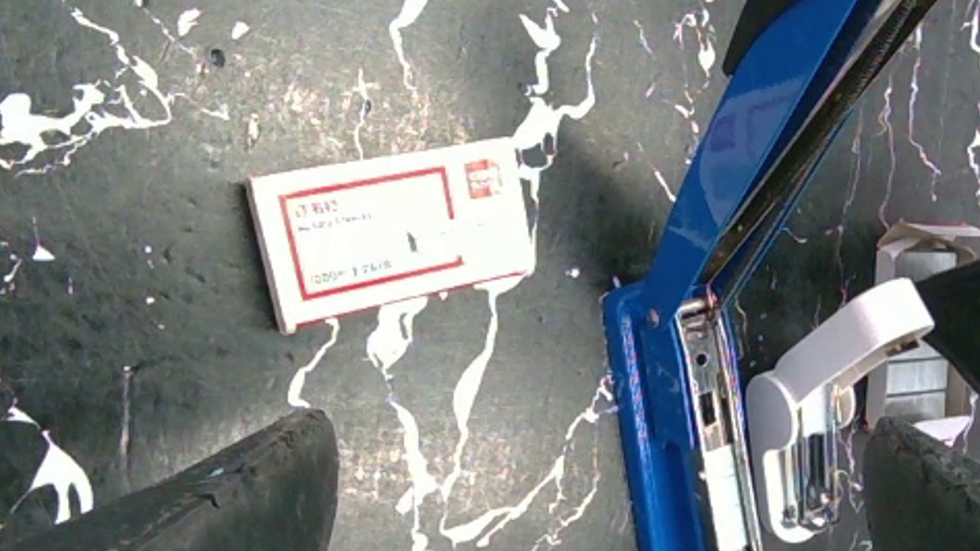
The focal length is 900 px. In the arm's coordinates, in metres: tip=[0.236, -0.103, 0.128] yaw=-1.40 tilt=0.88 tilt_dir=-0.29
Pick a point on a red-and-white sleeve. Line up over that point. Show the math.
Red-and-white sleeve: at (394, 233)
Where the gripper would land: (403, 349)
Error right in the image ≈ -0.006 m
Error up in the image ≈ 0.032 m
Image right, in the arm's axes = (cos(yaw), sin(yaw)) = (cos(-1.40), sin(-1.40)) = (0.170, -0.985)
Image up, in the arm's axes = (-sin(yaw), cos(yaw)) = (0.985, 0.170)
Move = error right × image right + error up × image up = -0.006 × (0.170, -0.985) + 0.032 × (0.985, 0.170) = (0.030, 0.011) m
Target = tip + move = (0.236, -0.103) + (0.030, 0.011) = (0.266, -0.092) m
Distance to move = √(0.030² + 0.011²) = 0.032 m
Lined up before the move (within 0.02 m)? 0.032 ≥ 0.02, so no
